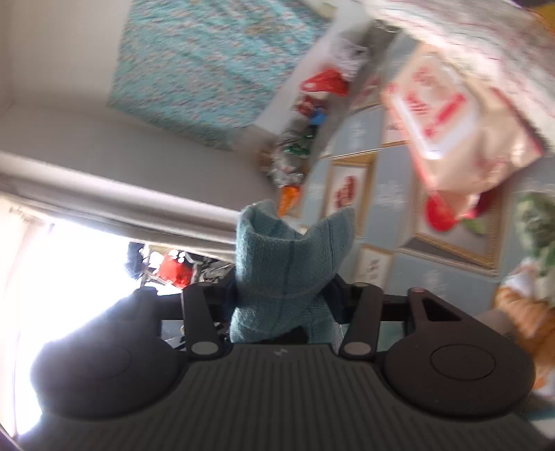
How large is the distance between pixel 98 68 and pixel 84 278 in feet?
7.477

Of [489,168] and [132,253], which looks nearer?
[489,168]

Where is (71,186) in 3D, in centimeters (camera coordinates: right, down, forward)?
(-150.4, -14.8, 142.4)

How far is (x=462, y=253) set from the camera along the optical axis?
0.217m

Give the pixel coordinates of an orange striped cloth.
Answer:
(520, 305)

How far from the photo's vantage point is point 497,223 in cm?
18.3

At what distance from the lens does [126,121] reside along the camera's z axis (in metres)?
1.710

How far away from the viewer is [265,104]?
5.618 feet

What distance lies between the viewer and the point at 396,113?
0.902 ft

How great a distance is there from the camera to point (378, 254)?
0.339 m

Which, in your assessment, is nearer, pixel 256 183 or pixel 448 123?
pixel 448 123

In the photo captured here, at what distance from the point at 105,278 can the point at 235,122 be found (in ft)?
7.528

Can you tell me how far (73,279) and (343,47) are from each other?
343.4 centimetres

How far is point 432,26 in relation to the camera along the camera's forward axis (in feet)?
0.615

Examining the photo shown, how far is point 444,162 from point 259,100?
165.8 cm

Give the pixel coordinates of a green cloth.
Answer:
(538,222)

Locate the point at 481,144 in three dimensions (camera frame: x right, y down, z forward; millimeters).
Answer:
(173, -54, 172)

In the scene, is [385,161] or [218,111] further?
[218,111]

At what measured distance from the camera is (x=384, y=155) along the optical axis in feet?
1.215
